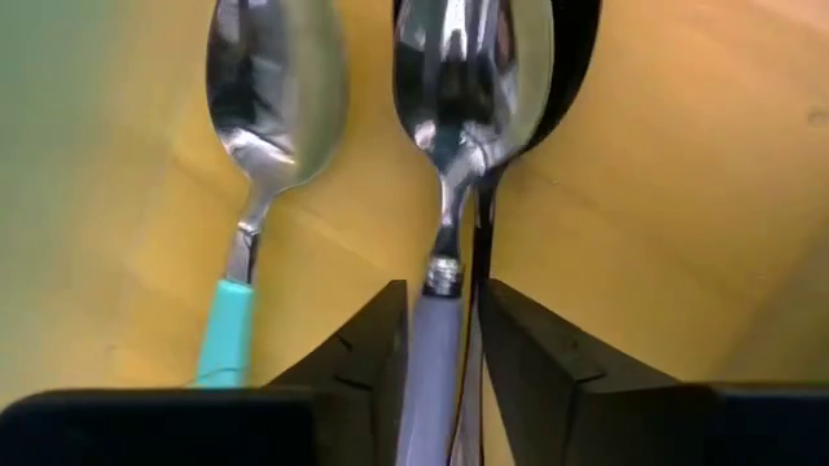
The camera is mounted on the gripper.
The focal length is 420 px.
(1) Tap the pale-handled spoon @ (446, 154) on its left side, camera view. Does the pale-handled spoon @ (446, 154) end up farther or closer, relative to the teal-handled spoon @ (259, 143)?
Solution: Farther
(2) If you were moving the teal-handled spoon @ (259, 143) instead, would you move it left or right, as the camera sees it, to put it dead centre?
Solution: Right
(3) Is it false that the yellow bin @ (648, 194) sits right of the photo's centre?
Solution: No
